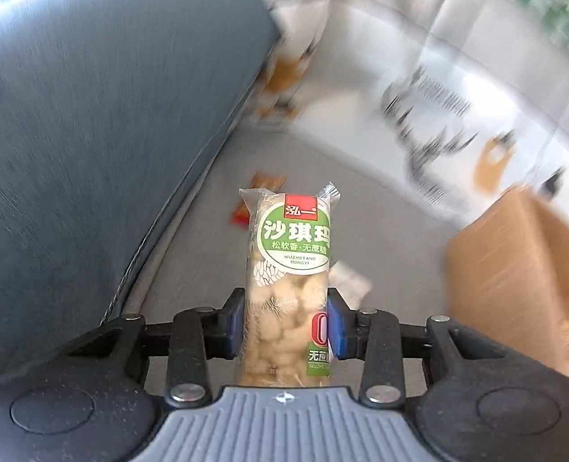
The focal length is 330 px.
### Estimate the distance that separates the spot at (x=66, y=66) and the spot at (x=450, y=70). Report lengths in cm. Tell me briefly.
Roughly 53.5 centimetres.

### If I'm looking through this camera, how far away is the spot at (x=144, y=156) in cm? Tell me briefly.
Depth: 14.8 centimetres.

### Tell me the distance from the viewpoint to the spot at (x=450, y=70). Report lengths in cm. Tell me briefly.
It's roughly 44.7 centimetres from the lens.

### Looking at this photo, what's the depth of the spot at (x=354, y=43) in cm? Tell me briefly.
That's 42.8 centimetres.

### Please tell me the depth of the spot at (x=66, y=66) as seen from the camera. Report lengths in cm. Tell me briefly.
Approximately 10.6 centimetres.

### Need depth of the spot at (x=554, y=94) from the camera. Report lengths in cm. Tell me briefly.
Around 42.3 centimetres.

